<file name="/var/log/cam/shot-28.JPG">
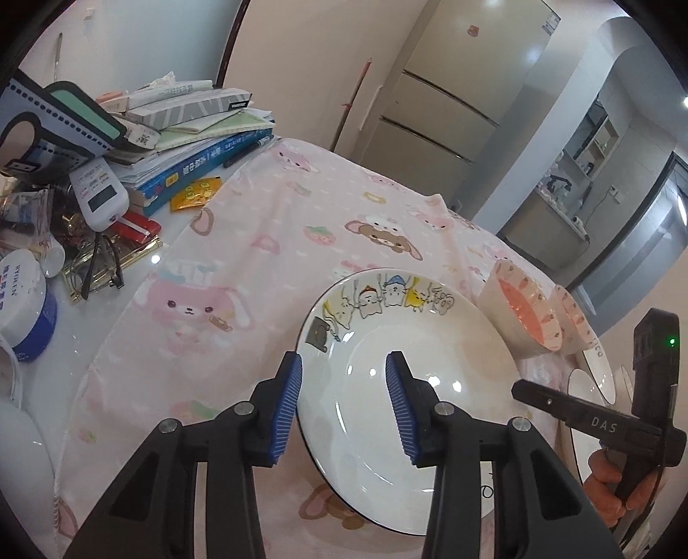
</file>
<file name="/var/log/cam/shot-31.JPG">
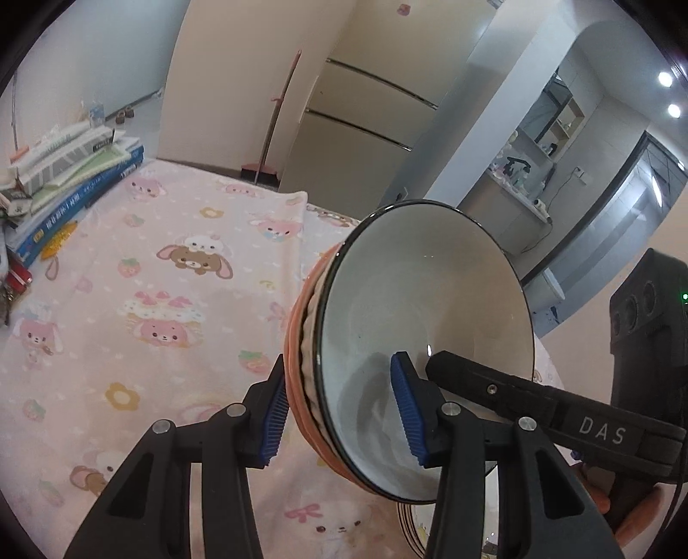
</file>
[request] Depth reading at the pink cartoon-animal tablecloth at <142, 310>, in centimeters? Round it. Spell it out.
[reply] twenty-one centimetres
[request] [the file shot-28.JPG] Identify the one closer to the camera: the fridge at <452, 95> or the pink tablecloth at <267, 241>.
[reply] the pink tablecloth
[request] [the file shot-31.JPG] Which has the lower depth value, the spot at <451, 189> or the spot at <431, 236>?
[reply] the spot at <431, 236>
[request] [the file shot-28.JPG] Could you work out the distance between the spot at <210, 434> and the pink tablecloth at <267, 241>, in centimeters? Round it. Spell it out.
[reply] eighteen centimetres
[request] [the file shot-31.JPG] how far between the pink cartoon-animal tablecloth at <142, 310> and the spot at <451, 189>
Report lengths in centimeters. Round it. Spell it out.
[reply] one hundred fifty centimetres
